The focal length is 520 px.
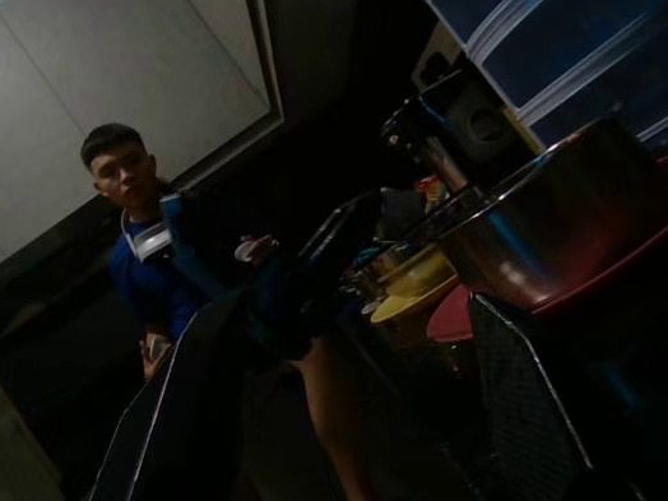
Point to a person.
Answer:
(147, 284)

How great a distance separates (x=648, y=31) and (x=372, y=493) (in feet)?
2.912

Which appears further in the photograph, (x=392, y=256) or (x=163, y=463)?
(x=392, y=256)

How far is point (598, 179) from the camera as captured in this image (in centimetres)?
28.7

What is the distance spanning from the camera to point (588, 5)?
0.553m

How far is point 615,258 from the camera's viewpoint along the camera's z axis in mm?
285

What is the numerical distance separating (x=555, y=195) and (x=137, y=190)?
1.284m

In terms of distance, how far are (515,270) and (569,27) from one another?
0.389m

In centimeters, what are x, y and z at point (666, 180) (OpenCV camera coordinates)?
(18.9, -4.0, 29.8)

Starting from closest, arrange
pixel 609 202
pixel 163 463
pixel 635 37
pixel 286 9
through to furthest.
pixel 163 463 → pixel 609 202 → pixel 635 37 → pixel 286 9

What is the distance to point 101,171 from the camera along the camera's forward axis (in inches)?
53.50

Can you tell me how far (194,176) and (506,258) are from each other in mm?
1416

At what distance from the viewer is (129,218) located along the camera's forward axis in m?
1.451

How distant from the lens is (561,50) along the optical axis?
574mm

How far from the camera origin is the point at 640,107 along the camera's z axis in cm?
55.4

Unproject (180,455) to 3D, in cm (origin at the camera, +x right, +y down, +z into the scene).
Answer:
(-2.0, 2.6, 6.7)

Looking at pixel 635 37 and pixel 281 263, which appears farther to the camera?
pixel 635 37

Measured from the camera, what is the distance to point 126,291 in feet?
4.643
